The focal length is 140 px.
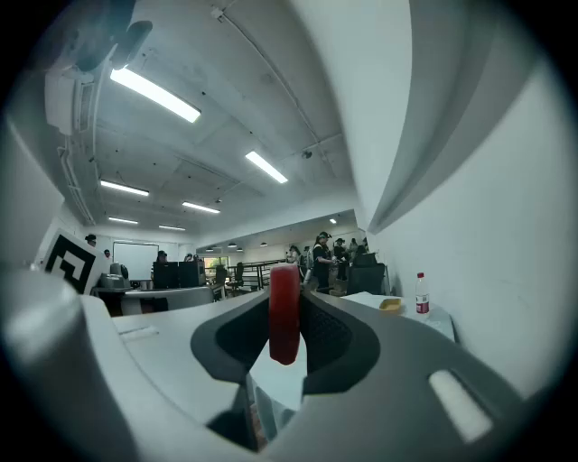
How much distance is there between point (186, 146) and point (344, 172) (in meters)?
3.697

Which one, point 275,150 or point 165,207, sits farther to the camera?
point 165,207

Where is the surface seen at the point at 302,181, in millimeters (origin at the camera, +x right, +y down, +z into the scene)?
(368, -1345, 3851)

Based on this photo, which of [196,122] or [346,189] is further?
[346,189]

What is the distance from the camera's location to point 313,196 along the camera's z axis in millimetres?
3844

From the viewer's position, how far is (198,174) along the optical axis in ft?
10.559

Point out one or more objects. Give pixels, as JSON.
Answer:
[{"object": "meat", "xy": [284, 310]}]

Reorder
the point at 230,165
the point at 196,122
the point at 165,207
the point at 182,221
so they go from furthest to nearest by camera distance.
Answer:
the point at 182,221, the point at 165,207, the point at 230,165, the point at 196,122

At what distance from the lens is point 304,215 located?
12.884ft

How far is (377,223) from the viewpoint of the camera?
79.79 inches

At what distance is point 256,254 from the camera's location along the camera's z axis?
5874mm

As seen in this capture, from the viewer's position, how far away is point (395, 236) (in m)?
1.273

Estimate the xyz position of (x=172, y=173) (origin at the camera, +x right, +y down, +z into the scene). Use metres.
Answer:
(-3.203, -1.481, 2.901)

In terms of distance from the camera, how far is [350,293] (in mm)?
1526

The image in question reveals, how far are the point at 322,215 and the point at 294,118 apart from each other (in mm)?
2446

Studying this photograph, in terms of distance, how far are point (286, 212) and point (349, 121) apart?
10.757 ft

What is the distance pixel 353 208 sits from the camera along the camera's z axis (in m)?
3.280

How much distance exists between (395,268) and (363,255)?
0.448 meters
